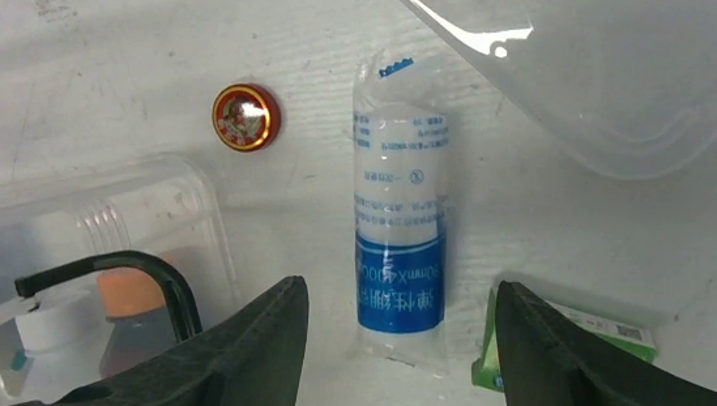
Which is at a greater distance from the camera, pixel [351, 374] or pixel [395, 133]? Answer: Pixel [351, 374]
Next, the distance between pixel [351, 374] and pixel [93, 306]. Use centimetres. Answer: 11.2 centimetres
From where this photo was taken, how far away is pixel [536, 315] (centimetres)? Answer: 10.9 centimetres
distance from camera to pixel [93, 306] (centimetres)? Answer: 24.6 centimetres
Can you tell how far pixel [38, 127] is from the camera (centimetres)? Answer: 26.0 centimetres
